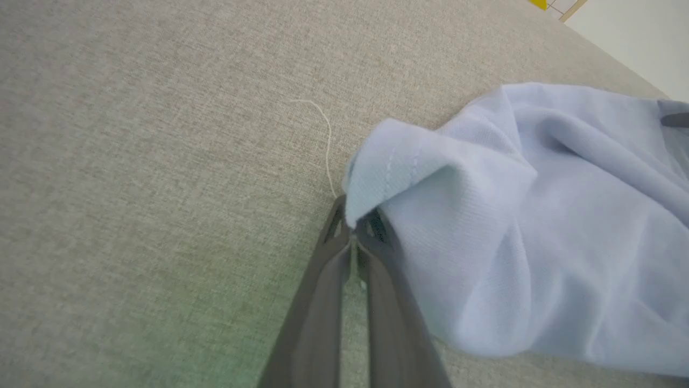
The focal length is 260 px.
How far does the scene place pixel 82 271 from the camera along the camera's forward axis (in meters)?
0.09

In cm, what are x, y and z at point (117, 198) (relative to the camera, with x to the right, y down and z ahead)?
(-8.6, 0.5, 9.7)

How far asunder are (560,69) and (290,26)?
22.7 cm

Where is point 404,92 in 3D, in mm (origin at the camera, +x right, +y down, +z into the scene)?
(36, -54, 154)

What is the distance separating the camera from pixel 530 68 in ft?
0.66

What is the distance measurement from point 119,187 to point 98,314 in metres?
0.05

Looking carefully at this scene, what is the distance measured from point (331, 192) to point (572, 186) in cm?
13.0

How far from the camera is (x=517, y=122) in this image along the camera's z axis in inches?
5.98

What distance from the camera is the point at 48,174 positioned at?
94 millimetres

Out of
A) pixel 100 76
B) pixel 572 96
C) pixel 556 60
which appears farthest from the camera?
pixel 556 60

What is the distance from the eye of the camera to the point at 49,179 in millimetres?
93

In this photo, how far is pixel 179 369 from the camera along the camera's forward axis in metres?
0.09

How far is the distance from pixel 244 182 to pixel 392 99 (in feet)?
0.30

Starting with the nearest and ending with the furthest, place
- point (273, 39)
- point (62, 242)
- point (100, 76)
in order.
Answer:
point (62, 242) < point (100, 76) < point (273, 39)

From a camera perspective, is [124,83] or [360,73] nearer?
[124,83]

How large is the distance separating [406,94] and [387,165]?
9.0 cm

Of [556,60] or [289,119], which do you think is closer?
[289,119]

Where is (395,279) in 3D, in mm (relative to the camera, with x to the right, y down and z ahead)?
(13, 24, 66)

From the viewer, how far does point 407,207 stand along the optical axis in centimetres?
8.4

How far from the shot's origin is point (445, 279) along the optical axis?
0.269ft

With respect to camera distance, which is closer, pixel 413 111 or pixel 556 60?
pixel 413 111

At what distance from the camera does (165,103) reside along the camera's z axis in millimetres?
114

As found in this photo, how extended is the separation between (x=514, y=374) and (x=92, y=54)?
246mm
